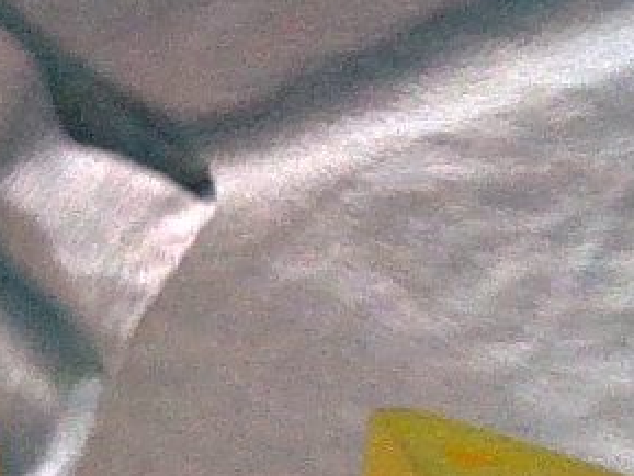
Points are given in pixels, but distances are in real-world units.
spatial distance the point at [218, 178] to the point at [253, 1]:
4.1 centimetres
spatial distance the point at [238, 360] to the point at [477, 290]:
6.2 centimetres
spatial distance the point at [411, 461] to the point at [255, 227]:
12.1 centimetres
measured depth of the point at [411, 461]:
8.3 centimetres
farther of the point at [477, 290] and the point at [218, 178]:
the point at [477, 290]
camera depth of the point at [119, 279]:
19.1 centimetres
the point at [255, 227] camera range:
19.9 centimetres
